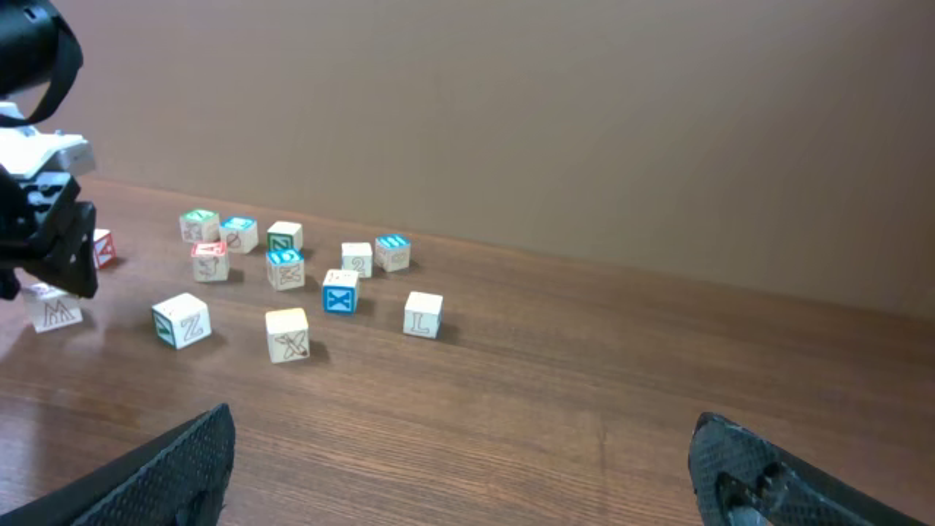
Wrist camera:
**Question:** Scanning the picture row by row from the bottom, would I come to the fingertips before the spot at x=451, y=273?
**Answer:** yes

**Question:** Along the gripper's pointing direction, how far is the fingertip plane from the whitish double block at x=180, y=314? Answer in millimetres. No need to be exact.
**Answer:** 246

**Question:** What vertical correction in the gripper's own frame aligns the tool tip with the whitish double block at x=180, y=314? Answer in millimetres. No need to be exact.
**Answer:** down 121

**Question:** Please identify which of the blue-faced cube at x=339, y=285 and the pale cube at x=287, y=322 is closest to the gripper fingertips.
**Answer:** pale cube

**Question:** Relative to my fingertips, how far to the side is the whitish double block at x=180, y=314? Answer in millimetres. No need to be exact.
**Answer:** left 224

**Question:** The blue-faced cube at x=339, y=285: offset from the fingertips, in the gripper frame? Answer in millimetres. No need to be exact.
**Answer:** left 117, down 133, forward 319

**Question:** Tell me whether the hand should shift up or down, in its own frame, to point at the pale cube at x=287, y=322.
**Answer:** down

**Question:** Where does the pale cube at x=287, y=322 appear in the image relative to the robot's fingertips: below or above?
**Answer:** above

